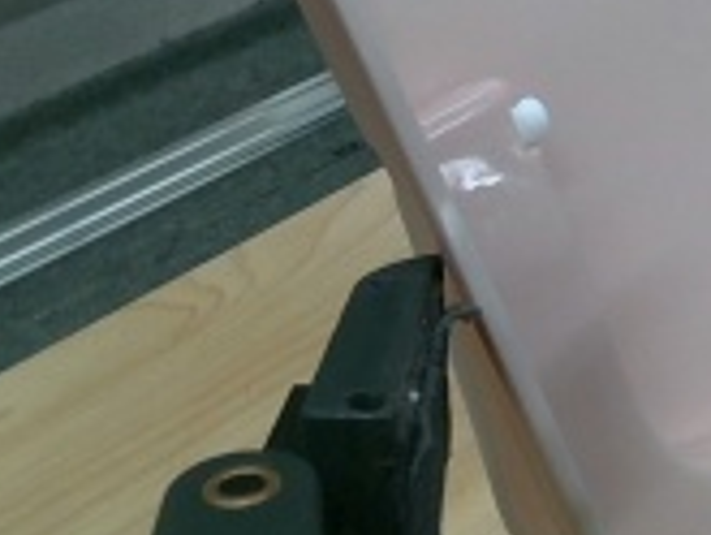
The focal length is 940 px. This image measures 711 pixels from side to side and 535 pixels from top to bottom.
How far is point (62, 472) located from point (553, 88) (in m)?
0.237

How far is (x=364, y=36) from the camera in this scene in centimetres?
9.9

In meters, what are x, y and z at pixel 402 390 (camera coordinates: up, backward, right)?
(-0.010, -0.077, 0.004)

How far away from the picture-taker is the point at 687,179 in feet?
0.514

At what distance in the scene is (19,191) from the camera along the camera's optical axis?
1.307 m

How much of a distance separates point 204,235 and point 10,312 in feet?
0.794

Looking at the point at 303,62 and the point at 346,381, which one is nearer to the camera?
the point at 346,381

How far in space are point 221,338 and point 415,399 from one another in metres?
0.279

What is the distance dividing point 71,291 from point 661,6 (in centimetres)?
111.6

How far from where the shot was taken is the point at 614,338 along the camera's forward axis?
15.1 cm

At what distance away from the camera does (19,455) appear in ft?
1.082

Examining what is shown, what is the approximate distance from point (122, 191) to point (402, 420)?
125.0 cm

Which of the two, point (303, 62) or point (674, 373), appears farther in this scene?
point (303, 62)

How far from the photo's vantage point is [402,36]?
135mm

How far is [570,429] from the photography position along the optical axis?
0.464ft

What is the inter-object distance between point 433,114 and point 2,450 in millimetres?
249

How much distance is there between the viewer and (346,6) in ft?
0.323

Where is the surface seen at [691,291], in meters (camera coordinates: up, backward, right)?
(-0.004, -0.157, 0.059)

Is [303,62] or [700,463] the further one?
[303,62]

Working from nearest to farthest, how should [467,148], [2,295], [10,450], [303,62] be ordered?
[467,148]
[10,450]
[2,295]
[303,62]

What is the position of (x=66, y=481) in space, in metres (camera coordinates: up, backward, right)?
(-0.070, -0.321, -0.092)

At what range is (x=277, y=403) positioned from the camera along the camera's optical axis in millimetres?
329

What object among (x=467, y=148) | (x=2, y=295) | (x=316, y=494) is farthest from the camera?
(x=2, y=295)
